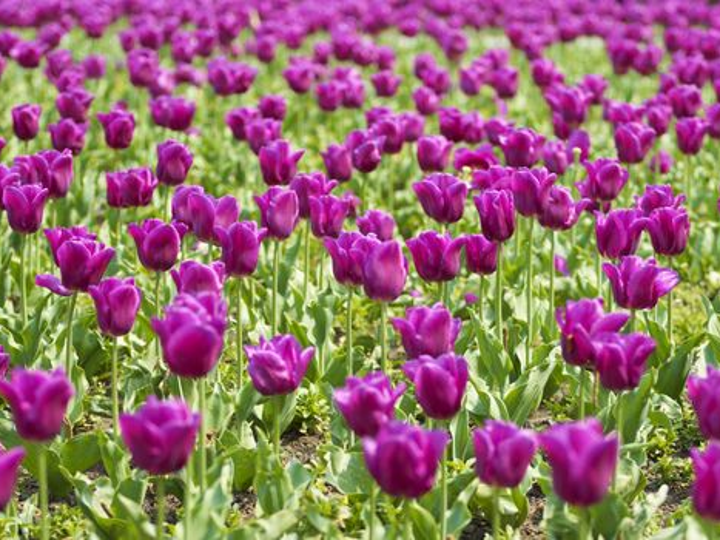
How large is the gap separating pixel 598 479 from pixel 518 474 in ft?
0.79

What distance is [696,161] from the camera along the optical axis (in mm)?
9050

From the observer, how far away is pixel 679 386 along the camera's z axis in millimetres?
4790

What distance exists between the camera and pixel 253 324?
5462mm

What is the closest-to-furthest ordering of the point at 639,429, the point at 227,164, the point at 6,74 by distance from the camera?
the point at 639,429 < the point at 227,164 < the point at 6,74

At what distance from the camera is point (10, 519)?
12.7 feet

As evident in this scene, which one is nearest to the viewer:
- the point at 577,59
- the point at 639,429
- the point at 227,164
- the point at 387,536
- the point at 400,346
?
the point at 387,536

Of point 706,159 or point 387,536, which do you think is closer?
point 387,536

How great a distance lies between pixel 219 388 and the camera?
4.53m

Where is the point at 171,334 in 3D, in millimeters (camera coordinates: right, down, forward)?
(-409, 139, 3258)

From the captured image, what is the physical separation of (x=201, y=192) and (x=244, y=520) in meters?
1.15

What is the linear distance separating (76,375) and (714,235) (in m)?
3.52

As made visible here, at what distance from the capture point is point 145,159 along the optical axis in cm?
874

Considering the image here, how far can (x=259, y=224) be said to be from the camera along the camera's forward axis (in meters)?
7.00

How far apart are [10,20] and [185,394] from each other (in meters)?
9.87

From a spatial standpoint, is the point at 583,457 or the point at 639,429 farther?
the point at 639,429

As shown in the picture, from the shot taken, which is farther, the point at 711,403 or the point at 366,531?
the point at 366,531

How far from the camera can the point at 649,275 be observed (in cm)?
400

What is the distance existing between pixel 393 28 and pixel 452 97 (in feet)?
18.1

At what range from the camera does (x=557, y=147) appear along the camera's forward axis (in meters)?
6.20

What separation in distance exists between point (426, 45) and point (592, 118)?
5.95m

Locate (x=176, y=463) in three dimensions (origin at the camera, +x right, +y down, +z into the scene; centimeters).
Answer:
(-37, 39, 304)

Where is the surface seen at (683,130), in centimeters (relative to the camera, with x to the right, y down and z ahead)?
(146, -63, 672)
